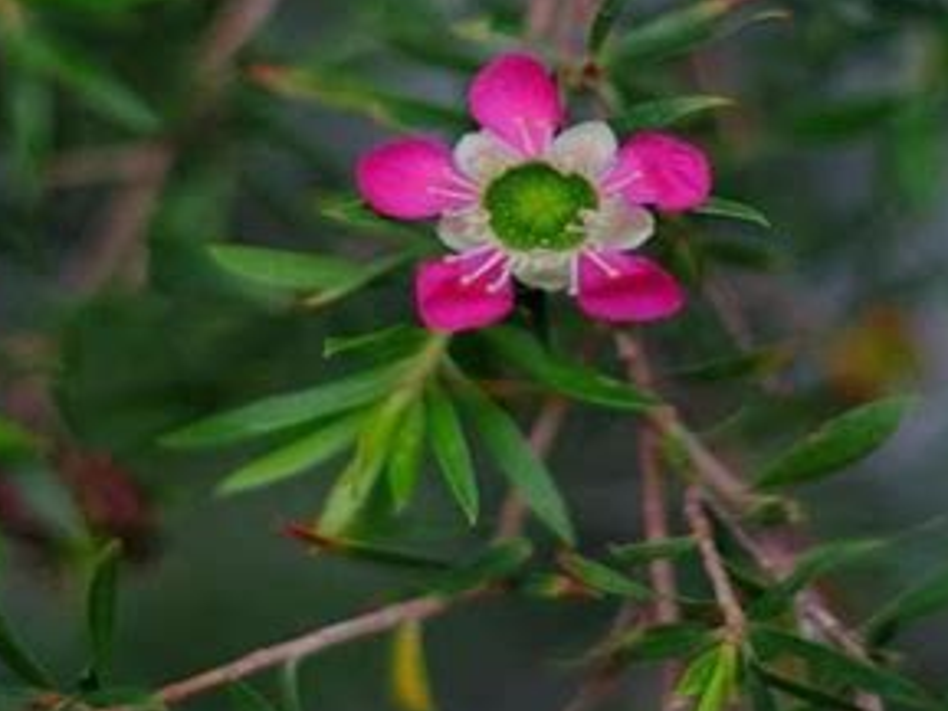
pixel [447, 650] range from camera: 14.5 inches.
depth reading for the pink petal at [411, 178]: 9.8 inches.
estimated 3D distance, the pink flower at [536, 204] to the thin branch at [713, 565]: 0.9 inches.
